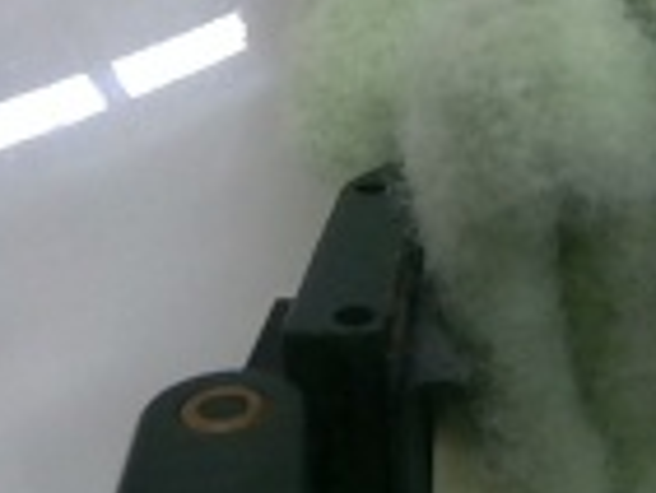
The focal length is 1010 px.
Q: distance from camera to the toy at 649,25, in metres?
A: 0.070 m
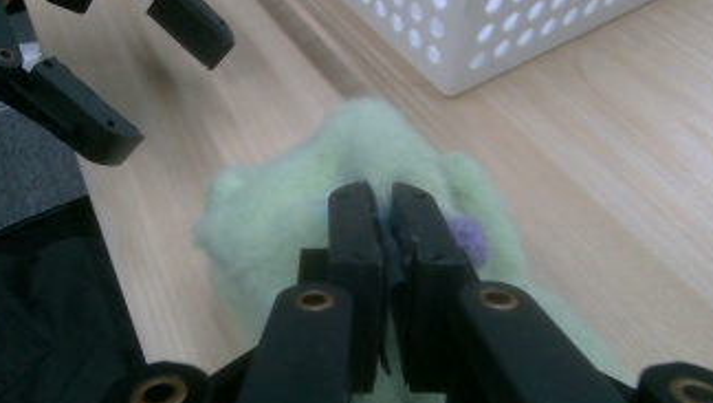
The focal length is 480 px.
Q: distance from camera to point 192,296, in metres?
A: 0.186 m
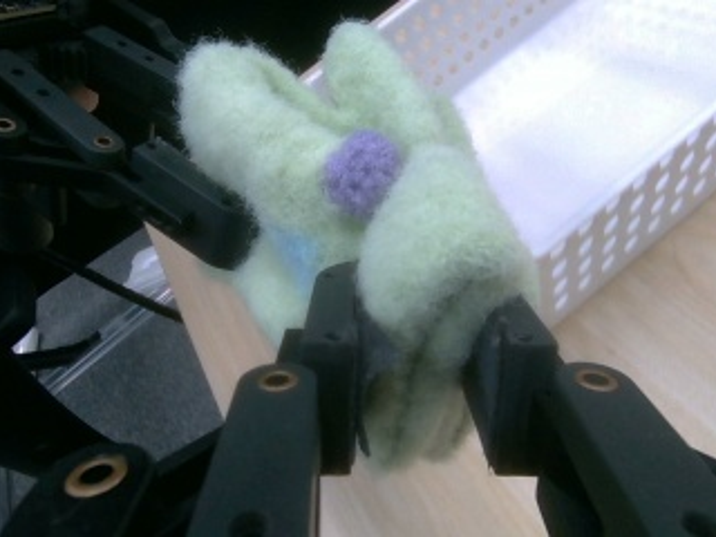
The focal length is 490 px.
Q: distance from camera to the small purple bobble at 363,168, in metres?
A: 0.087 m
